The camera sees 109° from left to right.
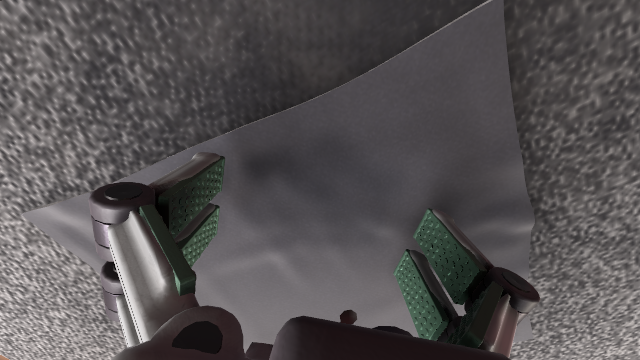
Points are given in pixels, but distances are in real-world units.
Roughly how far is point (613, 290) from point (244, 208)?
11.26 inches

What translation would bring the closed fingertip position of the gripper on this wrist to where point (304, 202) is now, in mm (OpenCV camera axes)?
(-9, -10, 11)

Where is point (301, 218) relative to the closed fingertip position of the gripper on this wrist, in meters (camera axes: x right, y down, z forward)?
(-0.011, 0.002, 0.017)

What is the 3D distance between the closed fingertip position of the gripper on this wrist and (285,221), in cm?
2.9

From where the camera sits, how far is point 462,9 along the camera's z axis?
10.7 cm

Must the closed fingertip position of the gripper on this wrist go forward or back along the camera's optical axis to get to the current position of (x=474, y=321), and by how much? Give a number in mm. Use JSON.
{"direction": "back", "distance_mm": 70}

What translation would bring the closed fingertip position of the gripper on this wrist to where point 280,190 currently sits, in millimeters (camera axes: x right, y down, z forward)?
(-24, -17, 9)

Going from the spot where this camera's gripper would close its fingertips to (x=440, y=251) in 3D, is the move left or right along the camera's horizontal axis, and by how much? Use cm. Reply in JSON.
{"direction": "right", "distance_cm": 5.8}

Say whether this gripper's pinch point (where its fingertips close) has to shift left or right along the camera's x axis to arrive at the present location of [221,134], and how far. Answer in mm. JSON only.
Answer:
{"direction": "left", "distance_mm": 56}

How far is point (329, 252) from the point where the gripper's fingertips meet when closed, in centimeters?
4.0

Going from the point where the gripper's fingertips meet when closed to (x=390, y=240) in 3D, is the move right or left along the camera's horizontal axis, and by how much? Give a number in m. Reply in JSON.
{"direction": "right", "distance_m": 0.049}

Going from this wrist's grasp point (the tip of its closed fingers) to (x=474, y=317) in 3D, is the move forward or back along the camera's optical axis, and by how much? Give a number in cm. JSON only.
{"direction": "back", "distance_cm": 6.8}

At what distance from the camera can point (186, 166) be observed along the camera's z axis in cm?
9.8

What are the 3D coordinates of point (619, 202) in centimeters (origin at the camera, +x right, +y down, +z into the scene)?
(19.1, 1.4, 14.7)

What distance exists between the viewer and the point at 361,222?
15.1cm

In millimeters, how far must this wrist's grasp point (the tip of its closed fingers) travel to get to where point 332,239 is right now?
30

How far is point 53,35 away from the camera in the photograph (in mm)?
114

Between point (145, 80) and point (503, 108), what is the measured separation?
0.188m

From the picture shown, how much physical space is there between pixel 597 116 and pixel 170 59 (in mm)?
229

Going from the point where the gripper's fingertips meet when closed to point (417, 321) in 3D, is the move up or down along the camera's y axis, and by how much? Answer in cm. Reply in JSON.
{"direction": "down", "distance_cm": 4.7}
